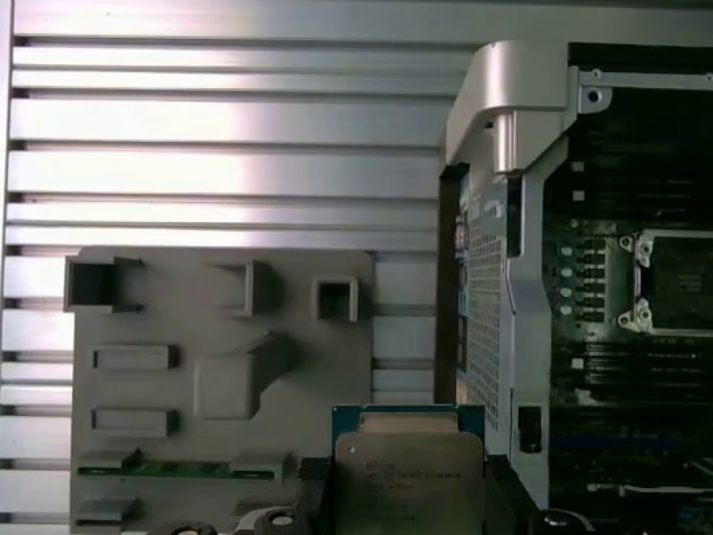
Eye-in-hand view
Looking at the surface at (103, 405) and the cpu at (408, 495), the camera sits closer to the cpu at (408, 495).
The depth at the thin green memory strip at (179, 470) is 37.3 cm.
The 3D distance between the thin green memory strip at (179, 470) and the cpu at (408, 495) comes to 27.5 cm.
Straight-line distance, the surface at (581, 395) to the surface at (103, 405): 34.3 cm.
The distance between the lens and the surface at (581, 395) is 36.6 cm.
The estimated depth of the surface at (113, 91) from the camera is 40.8 cm.
The distance from the camera to the surface at (113, 463) is 36.7 cm.
